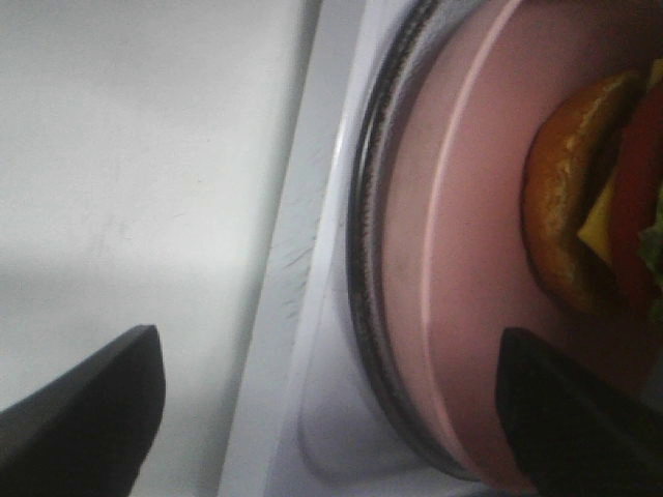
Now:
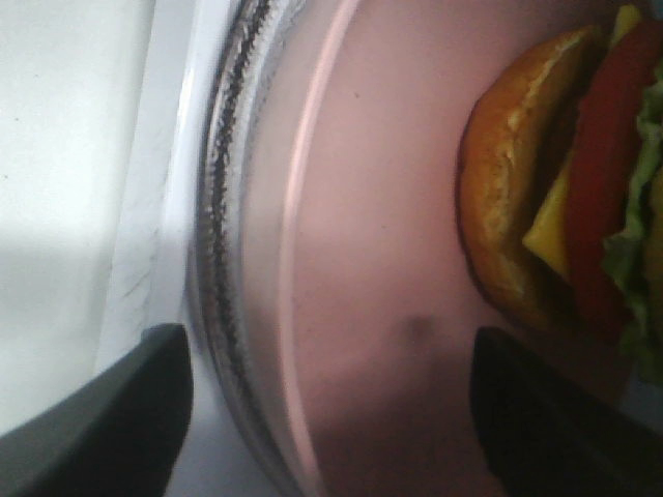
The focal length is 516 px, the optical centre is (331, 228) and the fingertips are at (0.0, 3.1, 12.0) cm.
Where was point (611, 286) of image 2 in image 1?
[644, 268]
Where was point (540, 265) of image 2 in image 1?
[588, 255]
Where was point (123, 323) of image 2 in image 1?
[285, 286]
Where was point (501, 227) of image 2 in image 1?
[559, 226]
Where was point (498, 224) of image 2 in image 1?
[556, 223]
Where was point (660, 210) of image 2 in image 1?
out of view
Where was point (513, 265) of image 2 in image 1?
[566, 256]
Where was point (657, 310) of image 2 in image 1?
out of view
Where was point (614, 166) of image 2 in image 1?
[648, 177]
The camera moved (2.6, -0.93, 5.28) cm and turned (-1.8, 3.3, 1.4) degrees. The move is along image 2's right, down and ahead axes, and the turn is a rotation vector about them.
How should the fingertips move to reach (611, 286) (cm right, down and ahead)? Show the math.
Same point in image 1: (644, 268)
Lens distortion: small
Without the rotation = (644, 268) rotated by (1.8, -3.3, -1.4) degrees = (605, 244)
Parallax in y = 244 − 286 = -42 px
Pixels from centre = 244 − 228 = 16 px
Depth = (focal length × move down − pixels from centre × move ahead) / parallax = (516 × (-0.93) − 16 × 5.28) / (-42) = (-479.88 − 84.48) / (-42) = -564.36 / (-42) = 13.4 cm
Right of the camera = (x − centre x) × depth / focal length = (611 − 331) × 13.4 / 516 = 7.3 cm
Down from the camera = (y − centre y) × depth / focal length = (286 − 228) × 13.4 / 516 = 1.5 cm
From the fingertips = (right, down, depth) − fingertips = (7.3, 1.5, 13.4) − (0.0, 3.1, 12.0) = (7.3, -1.6, 1.4) cm
Between the fingers? no
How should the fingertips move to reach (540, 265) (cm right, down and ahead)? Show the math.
Same point in image 1: (588, 255)
Lens distortion: small
Without the rotation = (588, 255) rotated by (1.8, -3.3, -1.4) degrees = (552, 233)
Parallax in y = 233 − 265 = -32 px
Pixels from centre = 233 − 228 = 5 px
Depth = (focal length × move down − pixels from centre × move ahead) / parallax = (516 × (-0.93) − 5 × 5.28) / (-32) = (-479.88 − 26.4) / (-32) = -506.28 / (-32) = 15.8 cm
Right of the camera = (x − centre x) × depth / focal length = (540 − 331) × 15.8 / 516 = 6.4 cm
Down from the camera = (y − centre y) × depth / focal length = (265 − 228) × 15.8 / 516 = 1.1 cm
From the fingertips = (right, down, depth) − fingertips = (6.4, 1.1, 15.8) − (0.0, 3.1, 12.0) = (6.4, -2.0, 3.8) cm
Between the fingers? no
